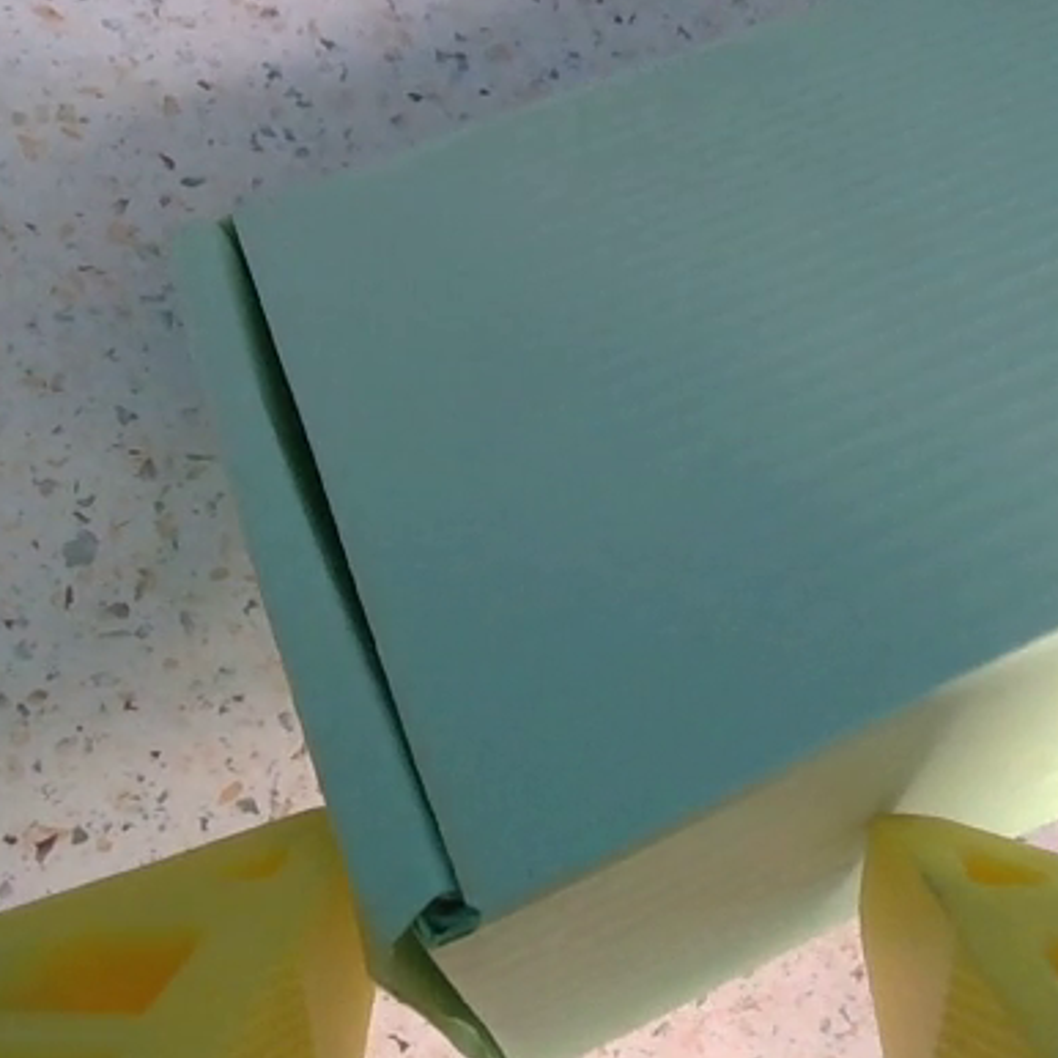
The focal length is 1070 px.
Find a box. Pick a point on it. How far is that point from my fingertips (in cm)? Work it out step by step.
Where the fingertips would meet: at (625, 867), depth ≈ 9.3 cm
Box: at (886, 368), depth ≈ 9.8 cm
Forward = object depth - fingertip depth = 9.8 - 9.3 = 0.5 cm
Right of the fingertips ≈ 2.4 cm
Down from the fingertips ≈ -4.4 cm
Total distance = √(forward² + right² + down²) = √(0.5² + 2.4² + (-4.4)²) = 5.0 cm
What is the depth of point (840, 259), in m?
0.109
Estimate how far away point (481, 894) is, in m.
0.072
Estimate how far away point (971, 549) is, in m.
0.085
